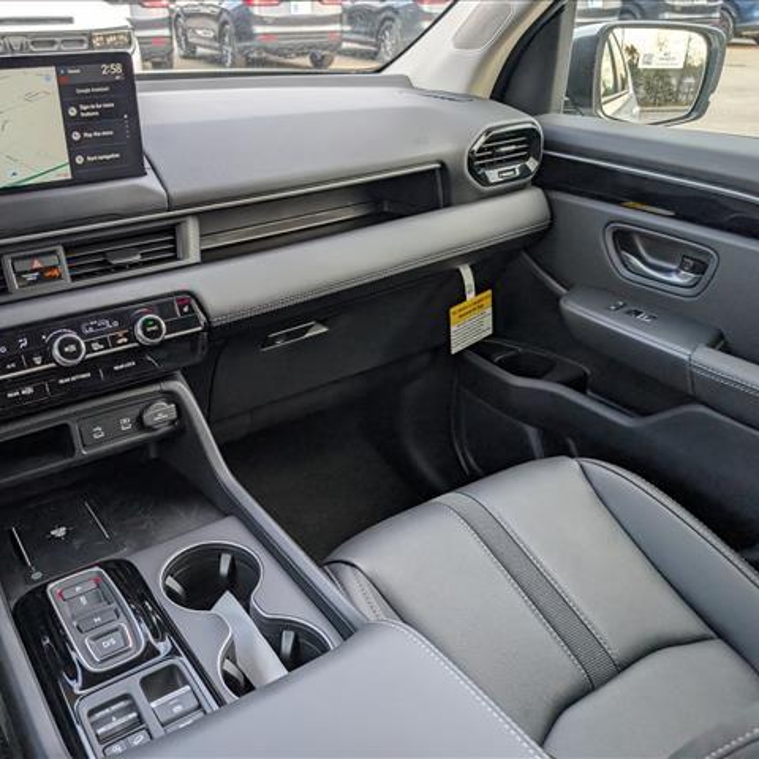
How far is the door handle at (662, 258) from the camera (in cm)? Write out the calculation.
Edge pixels: (608, 239), (713, 269)
Real size ≈ 15.1 cm
Size in pixels = √((713 − 608)² + (269 − 239)²) = 109 px
Focal length ≈ 700 px
Depth = focal length × real size / size in pixels = 700 × 15.1 / 109 = 97.0 cm
